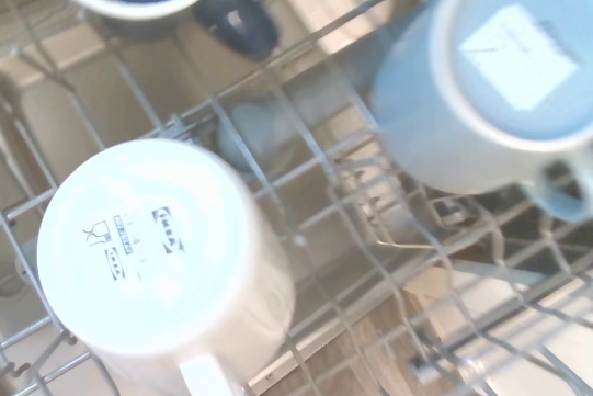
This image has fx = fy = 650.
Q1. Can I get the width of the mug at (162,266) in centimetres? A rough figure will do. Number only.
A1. 11

